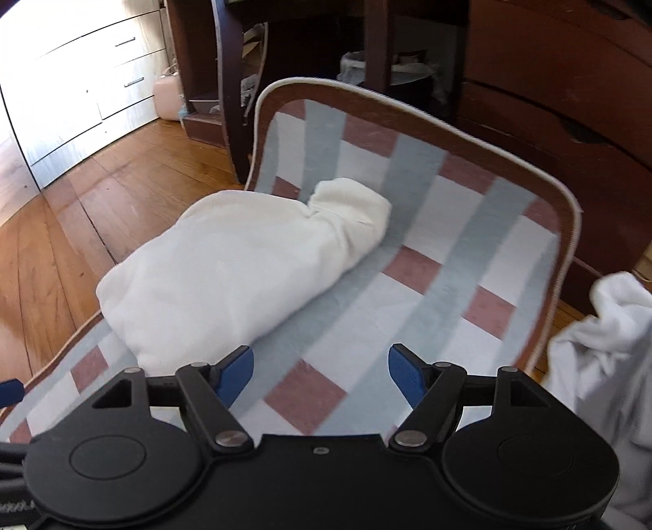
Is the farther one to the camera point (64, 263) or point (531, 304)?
point (64, 263)

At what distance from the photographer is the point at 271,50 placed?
468 millimetres

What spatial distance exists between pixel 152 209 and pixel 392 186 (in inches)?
20.31

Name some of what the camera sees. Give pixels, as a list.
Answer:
- white cloth [603,326]

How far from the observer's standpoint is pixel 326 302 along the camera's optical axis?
39.6 centimetres

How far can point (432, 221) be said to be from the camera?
35.8 centimetres

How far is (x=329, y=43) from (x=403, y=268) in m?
0.632

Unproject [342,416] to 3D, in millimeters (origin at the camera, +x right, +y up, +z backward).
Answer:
(25, -136, -300)

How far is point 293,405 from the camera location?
31.2 centimetres

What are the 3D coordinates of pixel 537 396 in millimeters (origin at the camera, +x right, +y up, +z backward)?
(62, -31, -67)

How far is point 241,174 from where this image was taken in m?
0.576

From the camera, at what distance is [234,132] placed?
0.511 metres

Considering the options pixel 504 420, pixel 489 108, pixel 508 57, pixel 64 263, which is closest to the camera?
pixel 504 420

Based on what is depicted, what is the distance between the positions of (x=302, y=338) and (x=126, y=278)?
247 mm

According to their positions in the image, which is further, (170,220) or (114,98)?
(114,98)

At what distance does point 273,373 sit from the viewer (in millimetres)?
337

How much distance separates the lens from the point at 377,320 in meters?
0.375

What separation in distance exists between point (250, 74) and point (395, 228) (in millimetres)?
814
